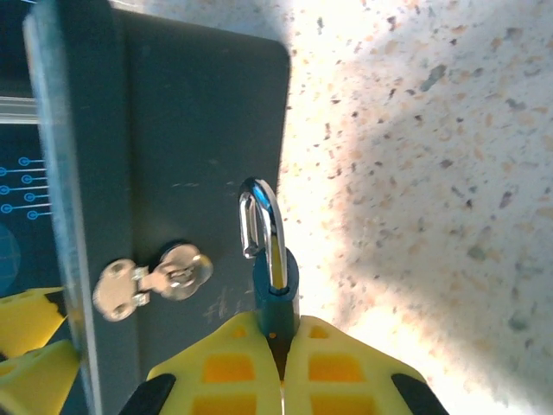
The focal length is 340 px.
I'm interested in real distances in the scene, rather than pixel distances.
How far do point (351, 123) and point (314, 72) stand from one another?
0.03 m

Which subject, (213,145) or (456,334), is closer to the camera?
(456,334)

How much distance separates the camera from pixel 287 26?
0.411 feet

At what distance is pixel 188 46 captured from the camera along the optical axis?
0.10 metres

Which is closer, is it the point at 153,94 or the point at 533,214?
the point at 533,214

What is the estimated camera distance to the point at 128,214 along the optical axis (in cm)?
10.0

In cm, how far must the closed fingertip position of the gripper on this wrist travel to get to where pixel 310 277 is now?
4.2

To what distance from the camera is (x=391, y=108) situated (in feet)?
0.31

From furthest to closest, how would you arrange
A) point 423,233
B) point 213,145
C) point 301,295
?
point 301,295 > point 213,145 > point 423,233

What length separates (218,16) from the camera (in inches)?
6.50

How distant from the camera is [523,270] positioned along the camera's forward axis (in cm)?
7.3

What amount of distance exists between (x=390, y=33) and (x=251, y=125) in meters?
0.05

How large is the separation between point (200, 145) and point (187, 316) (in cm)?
6.3

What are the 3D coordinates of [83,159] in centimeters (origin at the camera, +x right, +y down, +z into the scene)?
(-5.1, -1.3, 8.7)

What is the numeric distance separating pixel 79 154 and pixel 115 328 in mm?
57

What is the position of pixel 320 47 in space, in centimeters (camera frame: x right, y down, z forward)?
(1.4, -5.5, 11.3)

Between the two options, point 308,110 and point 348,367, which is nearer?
point 348,367

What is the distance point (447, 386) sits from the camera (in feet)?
0.30

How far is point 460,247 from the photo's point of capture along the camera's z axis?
0.08 meters

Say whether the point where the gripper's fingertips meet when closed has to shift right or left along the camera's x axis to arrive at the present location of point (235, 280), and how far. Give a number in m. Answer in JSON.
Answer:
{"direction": "left", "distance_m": 0.019}

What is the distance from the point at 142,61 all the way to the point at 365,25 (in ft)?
0.21

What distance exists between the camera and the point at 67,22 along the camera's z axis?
76 millimetres

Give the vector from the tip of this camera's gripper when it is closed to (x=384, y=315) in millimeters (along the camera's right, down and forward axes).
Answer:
(32, -2, 12)

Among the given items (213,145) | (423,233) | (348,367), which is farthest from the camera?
(213,145)

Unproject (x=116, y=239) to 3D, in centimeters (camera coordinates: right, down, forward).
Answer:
(-4.8, 0.9, 10.0)

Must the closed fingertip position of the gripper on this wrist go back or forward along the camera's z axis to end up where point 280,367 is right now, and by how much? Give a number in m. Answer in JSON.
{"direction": "back", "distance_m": 0.027}

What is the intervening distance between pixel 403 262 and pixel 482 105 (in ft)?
0.15
